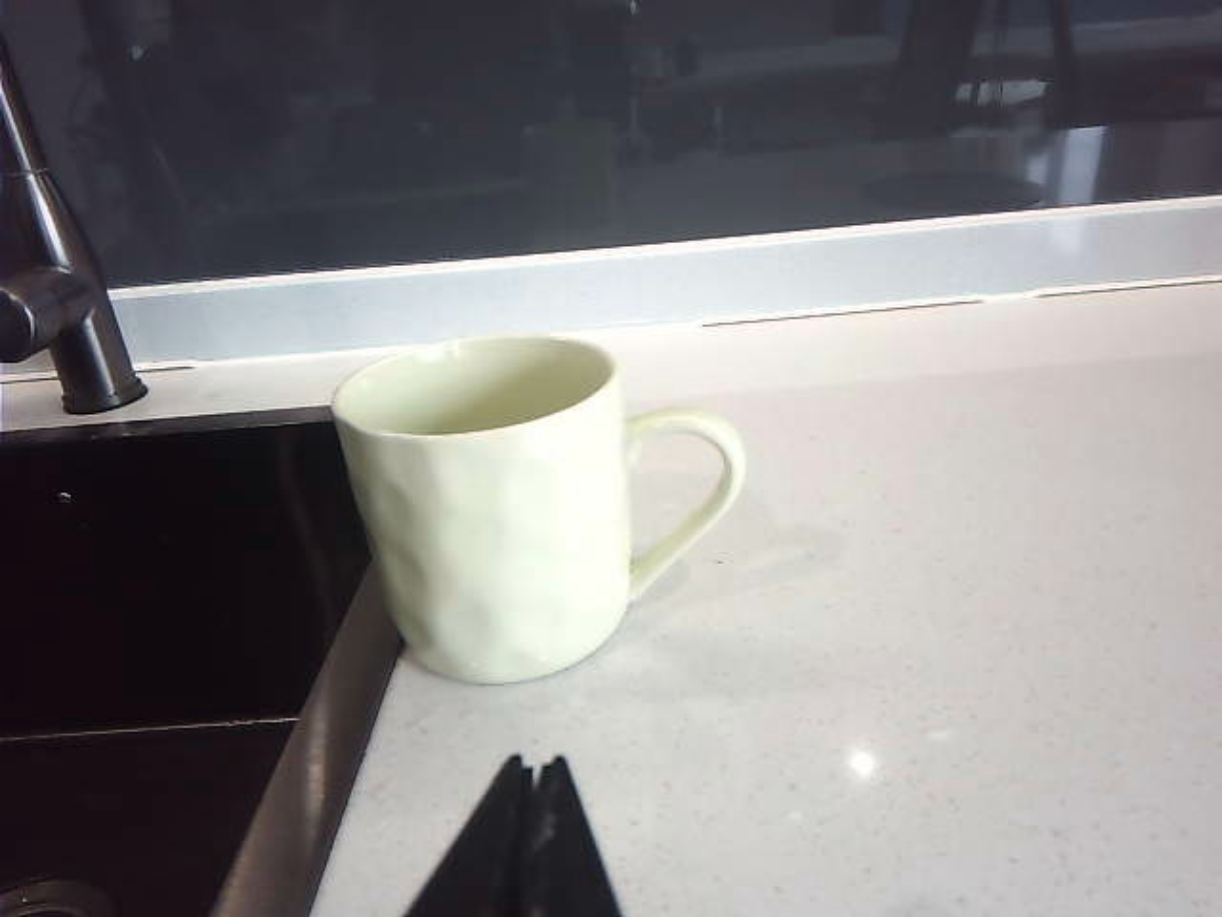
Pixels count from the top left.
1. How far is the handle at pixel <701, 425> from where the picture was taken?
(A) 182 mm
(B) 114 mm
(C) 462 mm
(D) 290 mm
(D) 290 mm
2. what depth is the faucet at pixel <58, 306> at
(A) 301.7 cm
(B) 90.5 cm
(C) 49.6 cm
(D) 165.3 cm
(C) 49.6 cm
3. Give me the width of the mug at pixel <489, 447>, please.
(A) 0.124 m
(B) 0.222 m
(A) 0.124 m
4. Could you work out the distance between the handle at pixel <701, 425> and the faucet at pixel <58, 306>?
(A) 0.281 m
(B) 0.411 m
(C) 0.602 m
(B) 0.411 m
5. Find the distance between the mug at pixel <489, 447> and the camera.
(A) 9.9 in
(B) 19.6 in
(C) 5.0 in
(A) 9.9 in
